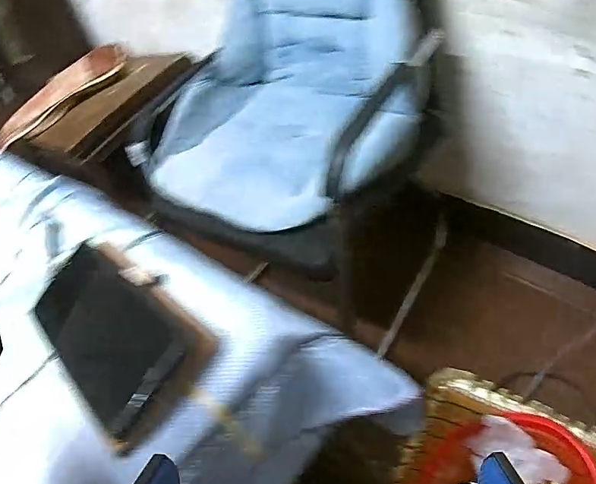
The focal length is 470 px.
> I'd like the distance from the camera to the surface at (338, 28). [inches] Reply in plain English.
34.0 inches.
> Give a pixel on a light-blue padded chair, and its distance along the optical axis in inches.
(299, 125), 37.2 inches
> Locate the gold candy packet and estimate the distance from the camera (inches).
I don't see any gold candy packet in this image.
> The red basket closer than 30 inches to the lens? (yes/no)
yes
